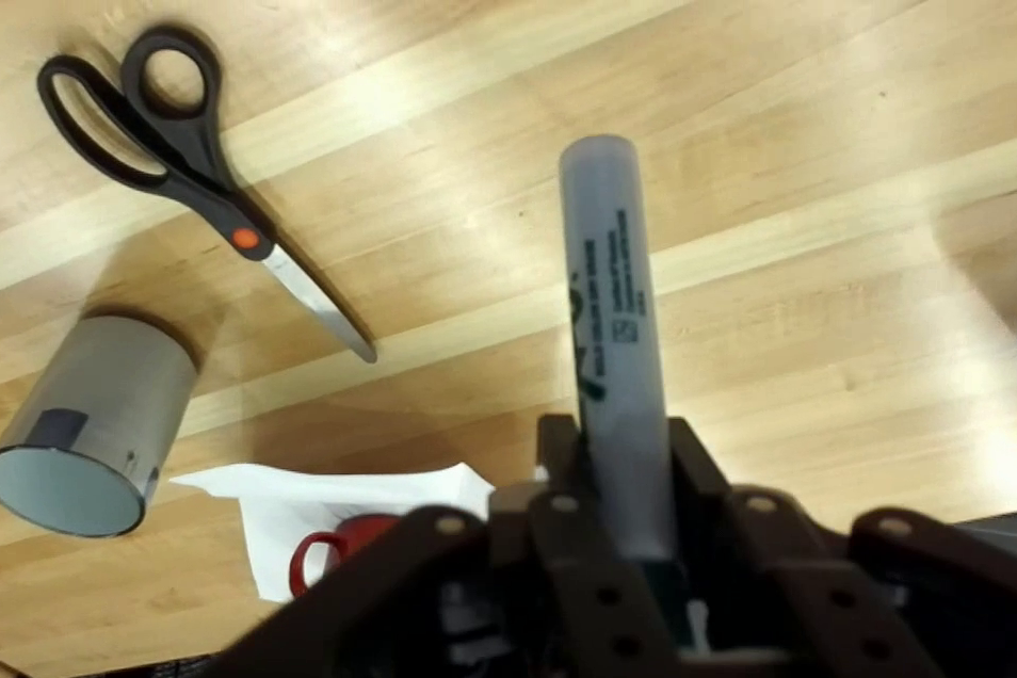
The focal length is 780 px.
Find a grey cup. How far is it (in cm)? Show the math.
Position in the image: (114, 389)
Edge pixels: (40, 525), (167, 332)
Size in pixels = sqrt((167 - 40)**2 + (525 - 332)**2) = 231 px
True size ~ 11.3 cm
Distance from the camera = focal length * true size / size in pixels = 780 * 11.3 / 231 = 38.2 cm
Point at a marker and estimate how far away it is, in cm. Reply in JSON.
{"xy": [612, 309], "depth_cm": 15.7}
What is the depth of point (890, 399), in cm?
43.3
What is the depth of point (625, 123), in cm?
32.1
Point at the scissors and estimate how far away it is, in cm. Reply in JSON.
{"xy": [205, 192], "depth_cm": 33.9}
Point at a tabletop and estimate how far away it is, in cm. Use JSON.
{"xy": [455, 65], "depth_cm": 30.6}
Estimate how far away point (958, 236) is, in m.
0.353
